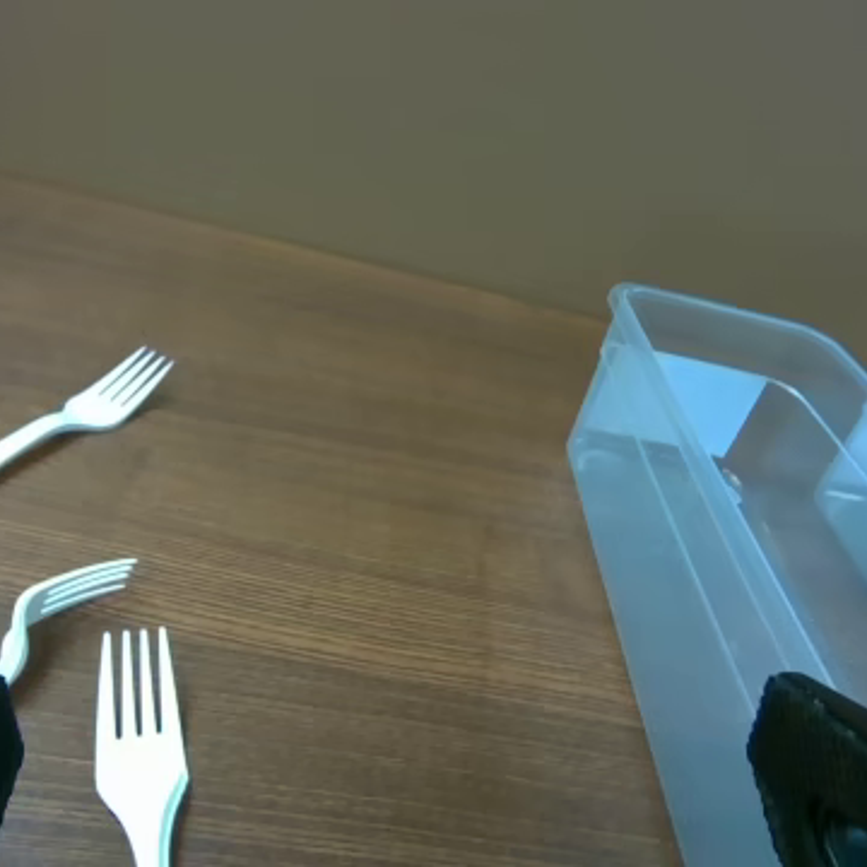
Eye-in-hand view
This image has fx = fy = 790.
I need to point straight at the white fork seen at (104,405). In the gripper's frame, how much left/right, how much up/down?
14 centimetres to the left, 8 centimetres down
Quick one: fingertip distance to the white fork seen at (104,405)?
32 centimetres
